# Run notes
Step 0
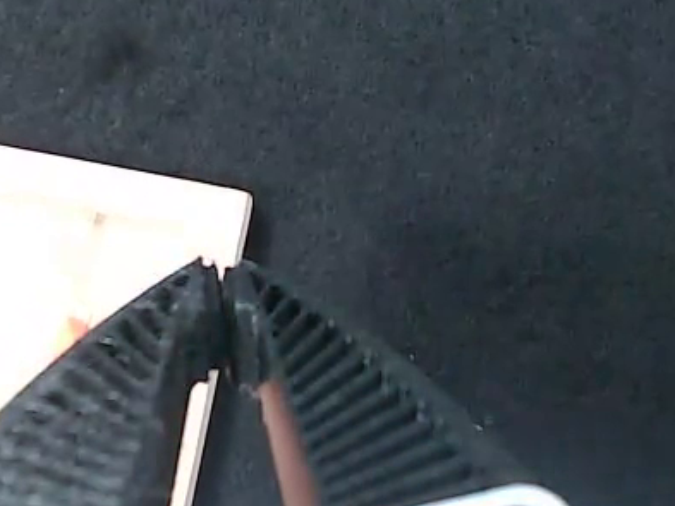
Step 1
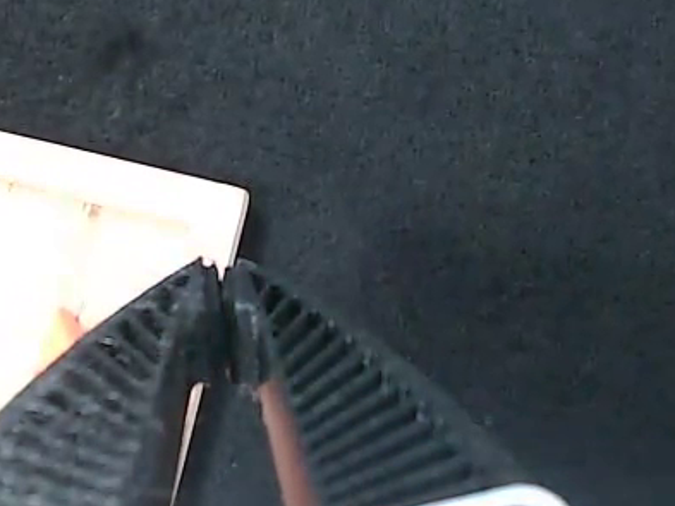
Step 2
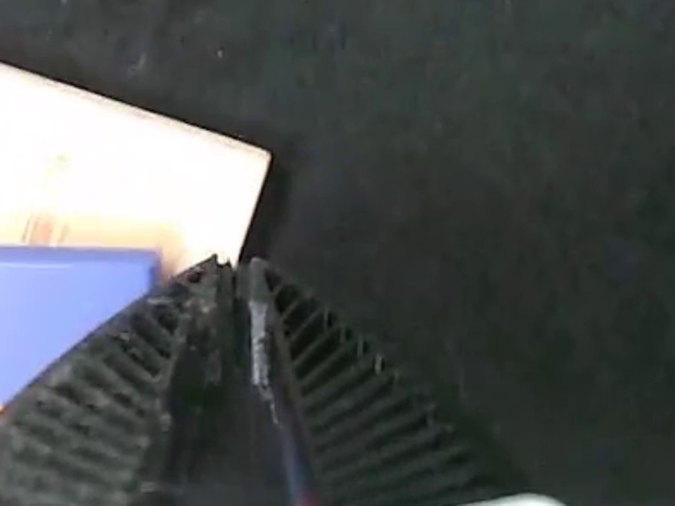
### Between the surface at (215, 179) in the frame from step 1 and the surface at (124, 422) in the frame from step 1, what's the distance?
8.5 centimetres.

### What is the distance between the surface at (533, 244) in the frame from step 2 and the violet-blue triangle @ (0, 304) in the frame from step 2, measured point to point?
9.0 centimetres.

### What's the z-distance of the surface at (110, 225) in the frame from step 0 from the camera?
17.0 centimetres.

